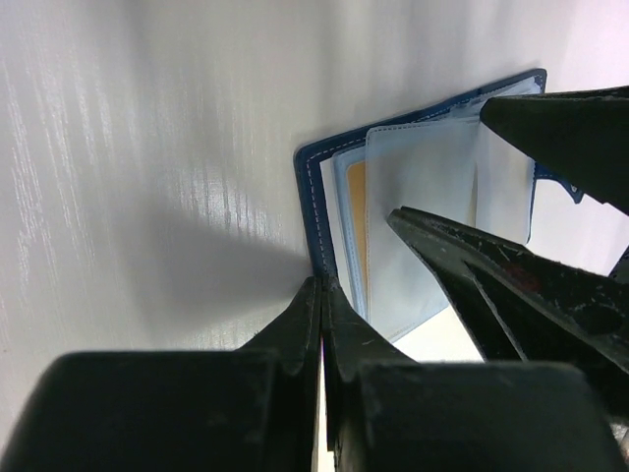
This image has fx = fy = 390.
Operator: What's the z-distance of the orange-tan credit card from the camera (millimetres)? Digits only. (Use can't see it if it's out of view.)
Robot: 147
Operator: How far is the surface at (113,226) to the surface at (55,356) (millimetres)? Digits only.
Robot: 39
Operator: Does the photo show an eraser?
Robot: no
